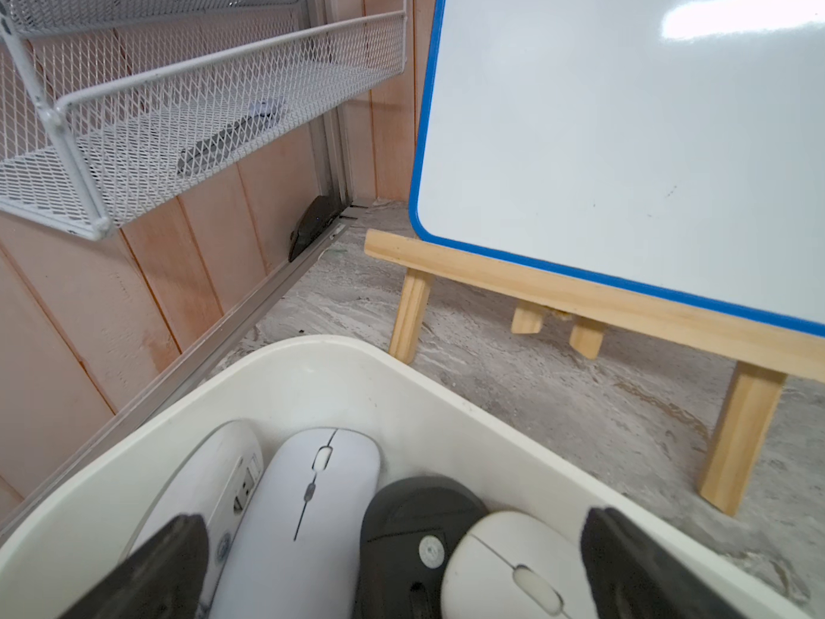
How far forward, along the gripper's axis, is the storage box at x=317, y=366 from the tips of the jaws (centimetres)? 9.6
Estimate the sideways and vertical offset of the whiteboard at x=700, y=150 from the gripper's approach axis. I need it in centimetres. 12.2 right; 6.5 up
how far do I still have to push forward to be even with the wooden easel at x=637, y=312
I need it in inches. 3.3
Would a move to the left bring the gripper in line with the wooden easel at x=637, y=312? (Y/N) N
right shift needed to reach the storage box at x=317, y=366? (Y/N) N
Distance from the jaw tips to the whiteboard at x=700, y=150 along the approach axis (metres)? 0.105
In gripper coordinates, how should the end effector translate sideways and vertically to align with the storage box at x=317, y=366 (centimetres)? 3.7 left; 2.6 down
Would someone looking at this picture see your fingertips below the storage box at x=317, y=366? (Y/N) Y
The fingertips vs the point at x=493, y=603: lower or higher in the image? higher
